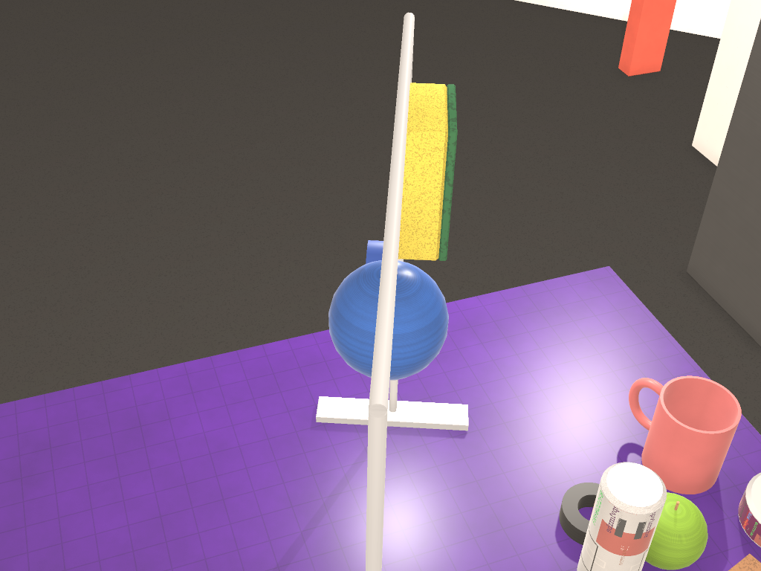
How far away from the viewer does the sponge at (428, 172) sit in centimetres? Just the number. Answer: 62.7
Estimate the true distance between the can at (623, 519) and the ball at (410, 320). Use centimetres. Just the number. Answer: 35.9
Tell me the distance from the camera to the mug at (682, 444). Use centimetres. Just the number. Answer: 87.3
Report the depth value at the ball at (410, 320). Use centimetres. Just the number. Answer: 48.0
